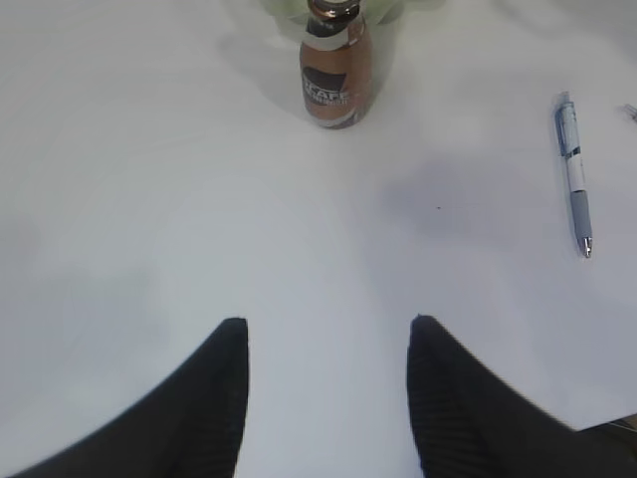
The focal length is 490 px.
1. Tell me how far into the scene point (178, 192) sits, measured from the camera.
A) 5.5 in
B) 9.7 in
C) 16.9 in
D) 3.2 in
C
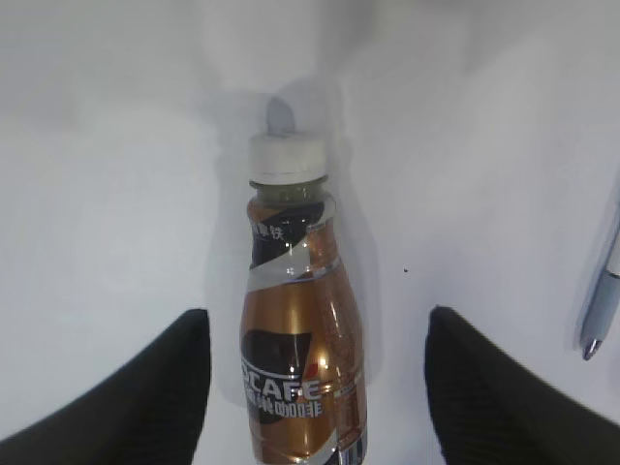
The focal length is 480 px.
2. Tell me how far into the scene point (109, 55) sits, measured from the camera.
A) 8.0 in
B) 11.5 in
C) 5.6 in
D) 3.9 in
A
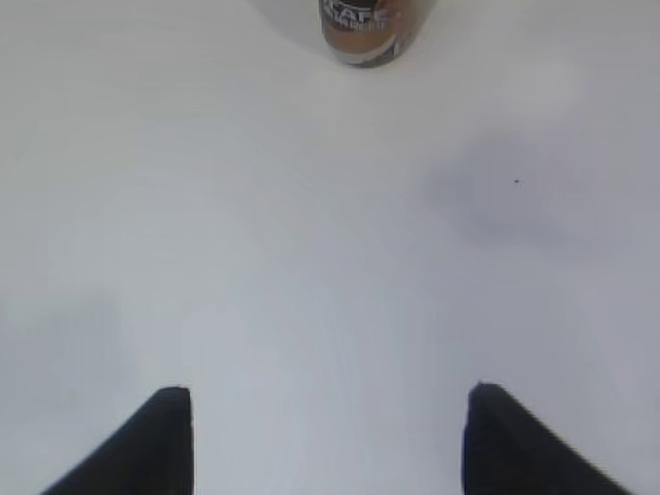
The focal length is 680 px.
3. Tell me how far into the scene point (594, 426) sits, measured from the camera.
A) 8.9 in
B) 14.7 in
B
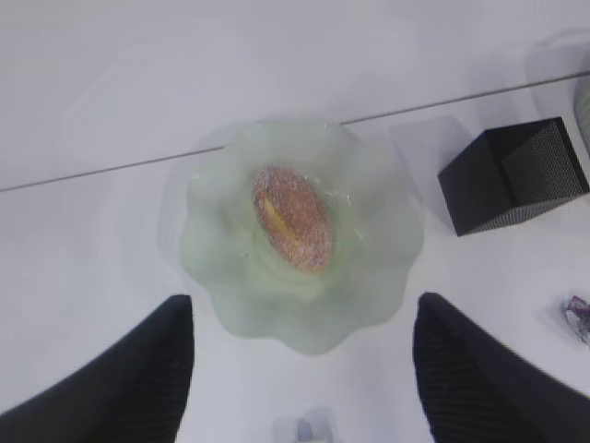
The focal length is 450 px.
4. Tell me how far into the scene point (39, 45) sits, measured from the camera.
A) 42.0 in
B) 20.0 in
B
